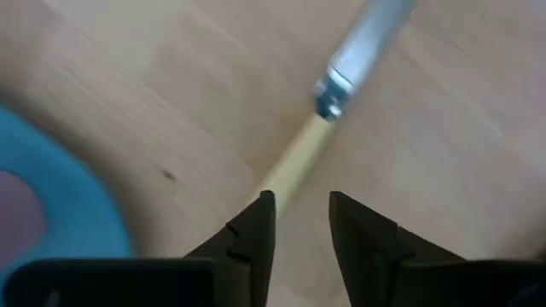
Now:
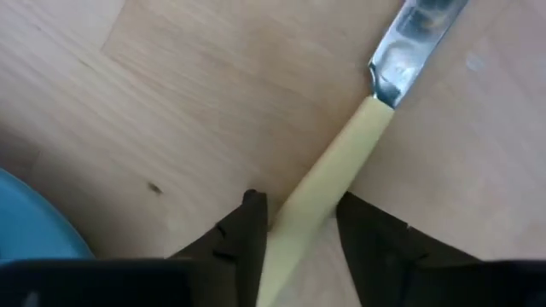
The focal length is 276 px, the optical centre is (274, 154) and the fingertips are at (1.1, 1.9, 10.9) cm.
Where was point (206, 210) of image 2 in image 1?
[204, 192]
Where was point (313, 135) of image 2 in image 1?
[278, 139]
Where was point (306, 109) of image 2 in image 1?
[273, 123]
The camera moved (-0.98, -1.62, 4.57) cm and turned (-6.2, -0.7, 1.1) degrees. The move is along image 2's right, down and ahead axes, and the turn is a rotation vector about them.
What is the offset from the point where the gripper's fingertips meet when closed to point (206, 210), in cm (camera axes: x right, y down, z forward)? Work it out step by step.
Same point in image 1: (204, 192)
Lens distortion: small
With the camera's turn undone = (204, 192) rotated by (6.2, 0.7, -1.1) degrees = (209, 163)
Shift in y = 163 - 210 = -47 px
Pixels from centre = 163 - 154 = 9 px
Depth = (focal length × move down - pixels from centre × move ahead) / shift = (276 × (-1.62) - 9 × 4.57) / (-47) = (-447.12 - 41.13) / (-47) = -488.25 / (-47) = 10.4 cm
Right of the camera = (x - centre x) × depth / focal length = (206 - 274) × 10.4 / 276 = -2.6 cm
Down from the camera = (y - centre y) × depth / focal length = (210 - 154) × 10.4 / 276 = 2.1 cm
Offset = (right, down, depth) - fingertips = (-2.6, 2.1, 10.4) - (1.1, 1.9, 10.9) = (-3.7, 0.2, -0.5) cm
Between the fingers? maybe
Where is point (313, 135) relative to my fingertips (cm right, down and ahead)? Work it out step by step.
Same point in image 1: (278, 139)
Lens distortion: small
With the camera's turn undone = (278, 139) rotated by (6.2, 0.7, -1.1) degrees = (281, 109)
Shift in x = 281 - 313 = -32 px
Pixels from centre = 281 - 274 = 7 px
Depth = (focal length × move right - pixels from centre × move ahead) / shift = (276 × (-0.98) - 7 × 4.57) / (-32) = (-270.48 - 31.99) / (-32) = -302.47 / (-32) = 9.5 cm
Right of the camera = (x - centre x) × depth / focal length = (313 - 274) × 9.5 / 276 = 1.3 cm
Down from the camera = (y - centre y) × depth / focal length = (135 - 154) × 9.5 / 276 = -0.7 cm
Offset = (right, down, depth) - fingertips = (1.3, -0.7, 9.5) - (1.1, 1.9, 10.9) = (0.2, -2.6, -1.4) cm
Between the fingers? no
